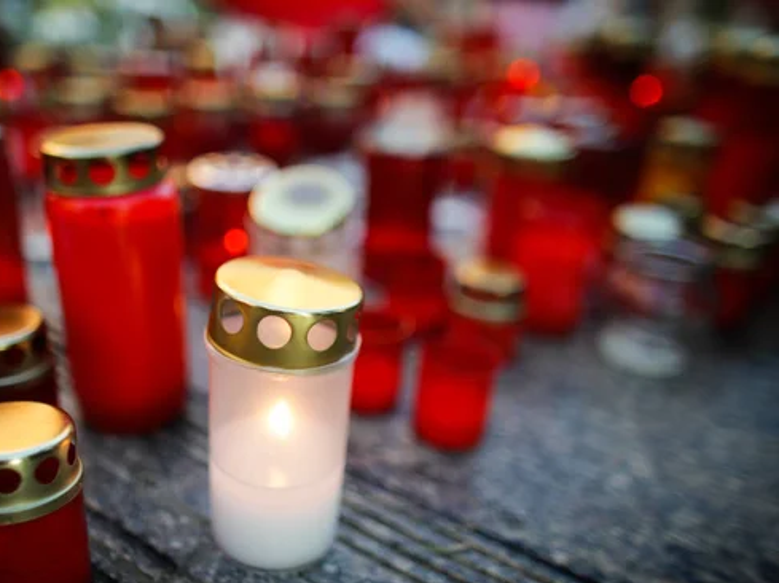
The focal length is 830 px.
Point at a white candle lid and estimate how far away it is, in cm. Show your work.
Pixel: (301, 201)
Opposite edges: (249, 207), (356, 195)
Size in pixels = √((356 - 249)² + (207 - 195)²) = 108 px
Actual size ≈ 6.8 cm
Distance from the camera = focal length · actual size / size in pixels = 830 · 6.8 / 108 = 52.3 cm
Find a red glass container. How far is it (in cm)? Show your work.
Pixel: (120, 273)
Opposite edges: (101, 126), (139, 432)
Size in pixels = √((139 - 101)² + (432 - 126)²) = 308 px
Actual size ≈ 15.5 cm
Distance from the camera = focal length · actual size / size in pixels = 830 · 15.5 / 308 = 41.8 cm
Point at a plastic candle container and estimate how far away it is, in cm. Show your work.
Pixel: (279, 406)
Opposite edges: (273, 569), (285, 260)
Size in pixels = √((285 - 273)² + (569 - 260)²) = 309 px
Actual size ≈ 13.3 cm
Distance from the camera = focal length · actual size / size in pixels = 830 · 13.3 / 309 = 35.7 cm
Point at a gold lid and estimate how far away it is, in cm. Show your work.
Pixel: (284, 314)
Opposite edges: (212, 305), (356, 324)
Size in pixels = √((356 - 212)² + (324 - 305)²) = 145 px
Actual size ≈ 5.9 cm
Distance from the camera = focal length · actual size / size in pixels = 830 · 5.9 / 145 = 33.8 cm
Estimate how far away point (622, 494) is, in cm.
44.9
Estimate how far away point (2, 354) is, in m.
0.379
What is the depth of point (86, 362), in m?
0.438
